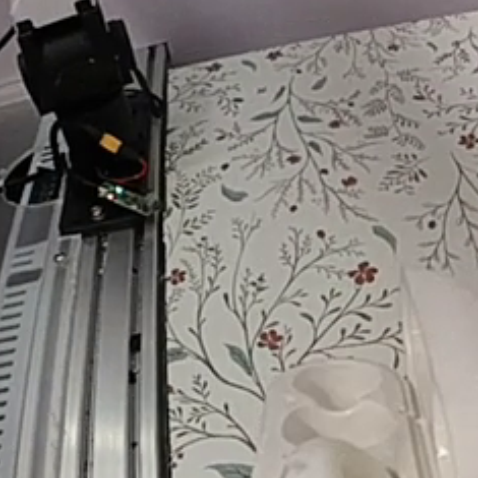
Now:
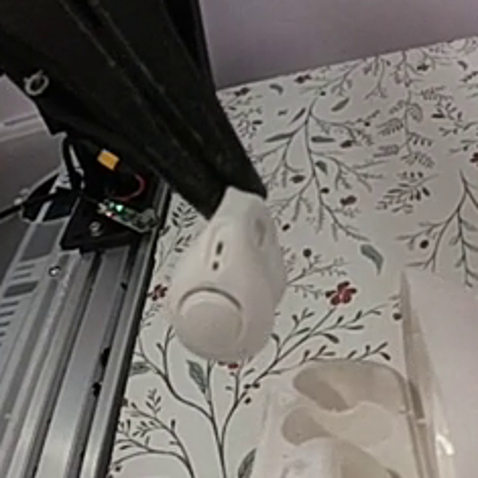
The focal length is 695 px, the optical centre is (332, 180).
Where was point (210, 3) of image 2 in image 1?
out of view
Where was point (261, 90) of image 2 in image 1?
[233, 66]
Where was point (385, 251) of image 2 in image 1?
[396, 231]
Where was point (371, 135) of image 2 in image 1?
[357, 115]
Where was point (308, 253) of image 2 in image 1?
[321, 234]
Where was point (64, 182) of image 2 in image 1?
[44, 161]
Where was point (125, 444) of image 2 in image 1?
[181, 431]
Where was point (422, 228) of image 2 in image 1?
[426, 209]
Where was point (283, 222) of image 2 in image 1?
[290, 203]
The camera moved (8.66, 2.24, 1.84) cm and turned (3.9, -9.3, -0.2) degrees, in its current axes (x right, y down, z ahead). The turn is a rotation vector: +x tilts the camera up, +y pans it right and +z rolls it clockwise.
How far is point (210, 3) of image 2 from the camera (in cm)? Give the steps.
In image 1: out of view, so can't triangulate
Depth by eye ≈ 73.8 cm
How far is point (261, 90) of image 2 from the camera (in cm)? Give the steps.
In image 1: (233, 66)
Lens distortion: small
Corrected for the turn = (233, 66) rotated by (-3.9, 9.3, 0.2) degrees = (347, 115)
Shift in x = 347 − 261 = 86 px
Pixels from centre = 347 − 332 = 15 px
Depth = (focal length × move right − pixels from centre × move ahead) / shift = (695 × 8.66 − 15 × 1.84) / 86 = (6018.7 − 27.6) / 86 = 5991.1 / 86 = 69.7 cm
